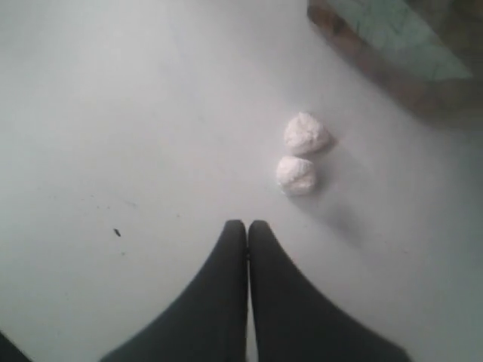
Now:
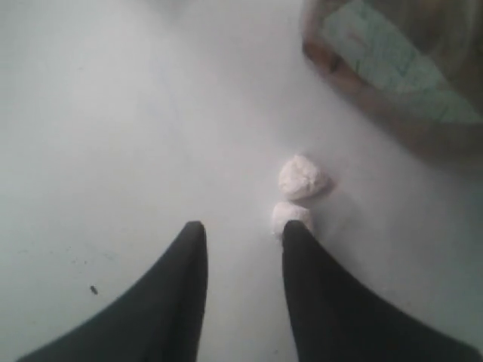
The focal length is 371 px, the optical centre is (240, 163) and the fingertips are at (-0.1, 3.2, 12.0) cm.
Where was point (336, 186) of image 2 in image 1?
[338, 143]
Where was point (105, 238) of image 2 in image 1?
[127, 187]
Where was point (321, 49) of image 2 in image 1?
[325, 12]
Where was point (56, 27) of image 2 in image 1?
out of view
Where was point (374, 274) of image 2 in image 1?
[372, 224]
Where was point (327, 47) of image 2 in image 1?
[330, 9]
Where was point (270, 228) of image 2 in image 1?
[276, 180]
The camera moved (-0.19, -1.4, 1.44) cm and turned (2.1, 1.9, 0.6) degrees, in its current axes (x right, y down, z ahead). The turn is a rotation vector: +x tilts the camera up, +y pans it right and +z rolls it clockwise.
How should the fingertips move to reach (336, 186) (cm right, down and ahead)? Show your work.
Match in image 1: (338, 143)
Lens distortion: small
With the camera's turn undone = (338, 143) rotated by (-2.1, -1.9, -0.6) degrees = (325, 156)
Shift in y = 156 − 186 = -30 px
Pixels from centre = 156 − 163 = -7 px
Depth = (focal length × move down − pixels from centre × move ahead) ÷ shift = (371 × (-1.4) − (-7) × 1.44) ÷ (-30) = (-519.4 − (-10.08)) ÷ (-30) = -509.32 ÷ (-30) = 17.0 cm
Right of the camera = (x − centre x) × depth ÷ focal length = (336 − 240) × 17.0 ÷ 371 = 4.4 cm
Down from the camera = (y − centre y) × depth ÷ focal length = (186 − 163) × 17.0 ÷ 371 = 1.1 cm
From the fingertips = (right, down, depth) − fingertips = (4.4, 1.1, 17.0) − (-0.1, 3.2, 12.0) = (4.5, -2.1, 5.0) cm
If I closed now, would that point be between the fingertips? no
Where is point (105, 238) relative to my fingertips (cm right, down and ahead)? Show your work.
Match in image 1: (127, 187)
Lens distortion: small
With the camera's turn undone = (127, 187) rotated by (-2.1, -1.9, -0.6) degrees = (113, 202)
Shift in y = 202 − 238 = -36 px
Pixels from centre = 202 − 163 = 39 px
Depth = (focal length × move down − pixels from centre × move ahead) ÷ shift = (371 × (-1.4) − 39 × 1.44) ÷ (-36) = (-519.4 − 56.16) ÷ (-36) = -575.56 ÷ (-36) = 16.0 cm
Right of the camera = (x − centre x) × depth ÷ focal length = (105 − 240) × 16.0 ÷ 371 = -5.8 cm
Down from the camera = (y − centre y) × depth ÷ focal length = (238 − 163) × 16.0 ÷ 371 = 3.2 cm
From the fingertips = (right, down, depth) − fingertips = (-5.8, 3.2, 16.0) − (-0.1, 3.2, 12.0) = (-5.7, 0.0, 4.0) cm
If I closed now, would that point be between the fingertips? no
